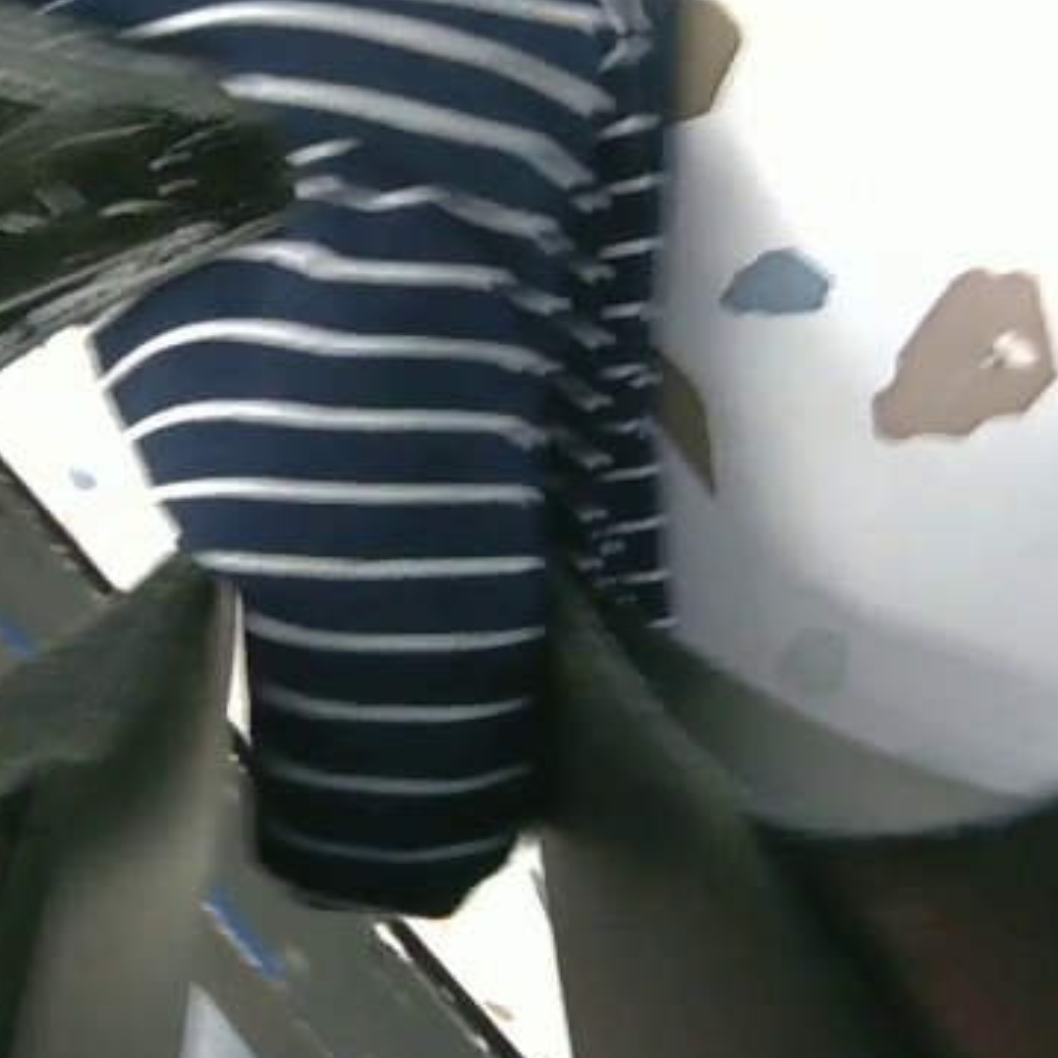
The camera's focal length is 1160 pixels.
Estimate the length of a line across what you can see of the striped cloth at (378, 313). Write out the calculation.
Physical size ≈ 5.7 cm
Edges: (112, 400), (659, 222)
Size in pixels = √((659 - 112)² + (400 - 222)²) = 575 px
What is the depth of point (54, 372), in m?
0.247
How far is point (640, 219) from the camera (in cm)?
11.6
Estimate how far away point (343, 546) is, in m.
0.105
